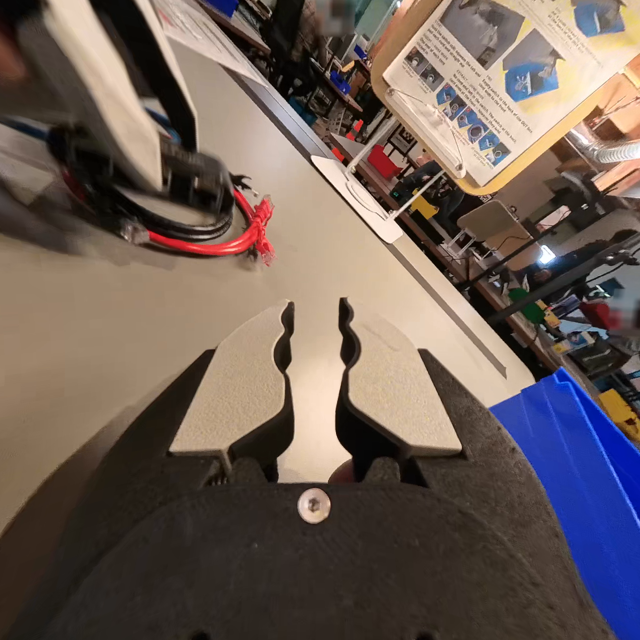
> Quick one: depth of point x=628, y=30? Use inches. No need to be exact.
16 inches, roughly.
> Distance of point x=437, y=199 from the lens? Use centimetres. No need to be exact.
213 centimetres, roughly.
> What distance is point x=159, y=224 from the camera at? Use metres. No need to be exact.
0.18 metres.
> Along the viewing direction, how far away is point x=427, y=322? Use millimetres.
421 millimetres from the camera.
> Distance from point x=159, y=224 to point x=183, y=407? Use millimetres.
roughly 156 millimetres
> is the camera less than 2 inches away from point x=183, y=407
no
